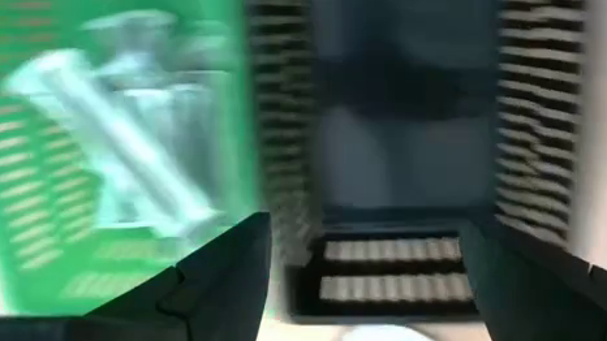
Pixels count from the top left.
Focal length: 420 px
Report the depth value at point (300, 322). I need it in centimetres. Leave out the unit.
17.3
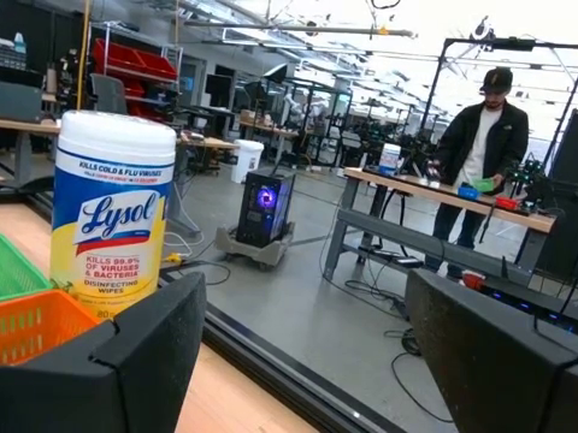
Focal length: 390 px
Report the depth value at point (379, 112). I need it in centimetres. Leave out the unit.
493.3
